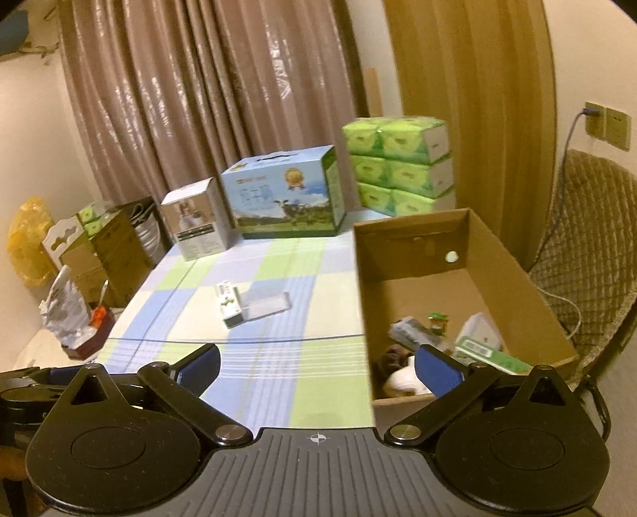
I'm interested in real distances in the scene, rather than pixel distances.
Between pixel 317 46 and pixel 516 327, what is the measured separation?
151.3 cm

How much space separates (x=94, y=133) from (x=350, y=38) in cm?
171.4

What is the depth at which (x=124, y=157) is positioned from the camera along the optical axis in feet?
5.015

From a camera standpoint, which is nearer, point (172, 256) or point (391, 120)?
point (391, 120)

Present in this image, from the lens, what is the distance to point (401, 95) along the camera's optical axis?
62.7cm

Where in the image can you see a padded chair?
(585,246)

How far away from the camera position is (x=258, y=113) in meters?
1.383

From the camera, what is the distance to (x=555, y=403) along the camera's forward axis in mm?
59

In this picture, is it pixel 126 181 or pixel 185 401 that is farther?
pixel 126 181

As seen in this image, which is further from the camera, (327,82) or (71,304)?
(327,82)

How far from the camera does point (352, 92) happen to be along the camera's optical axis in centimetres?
128.1

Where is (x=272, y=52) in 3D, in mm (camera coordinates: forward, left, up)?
(1161, 223, 1103)

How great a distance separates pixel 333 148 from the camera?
0.690 m

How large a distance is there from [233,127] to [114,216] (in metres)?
0.782

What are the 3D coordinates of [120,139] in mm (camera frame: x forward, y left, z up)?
(1456, 1266, 870)

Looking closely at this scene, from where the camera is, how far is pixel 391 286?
54.0 cm

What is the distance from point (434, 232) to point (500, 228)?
51.2cm

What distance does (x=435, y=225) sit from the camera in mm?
478

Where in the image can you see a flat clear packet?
[268, 304]

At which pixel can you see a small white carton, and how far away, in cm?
(228, 304), 55.8 cm

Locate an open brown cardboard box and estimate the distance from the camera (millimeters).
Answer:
(498,254), 376 millimeters
